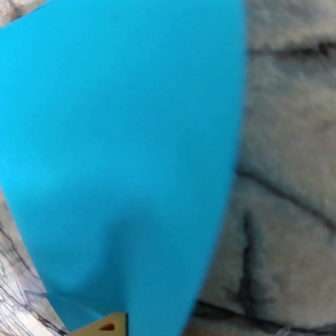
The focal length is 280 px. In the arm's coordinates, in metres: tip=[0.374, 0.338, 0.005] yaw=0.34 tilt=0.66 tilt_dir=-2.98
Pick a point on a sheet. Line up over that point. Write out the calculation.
Sheet: at (111, 118)
Spot straight below the gripper: (138, 303)
Error right in the image ≈ -0.008 m
Error up in the image ≈ 0.064 m
Image right, in the arm's axes = (cos(yaw), sin(yaw)) = (cos(0.34), sin(0.34)) = (0.943, 0.333)
Image up, in the arm's axes = (-sin(yaw), cos(yaw)) = (-0.333, 0.943)
Move = error right × image right + error up × image up = -0.008 × (0.943, 0.333) + 0.064 × (-0.333, 0.943) = (-0.029, 0.058) m
Goal = tip + move = (0.374, 0.338) + (-0.029, 0.058) = (0.345, 0.396) m
Length of the move = √((-0.029)² + 0.058²) = 0.065 m
Lined up before moving (within 0.02 m)? 0.065 ≥ 0.02, so no
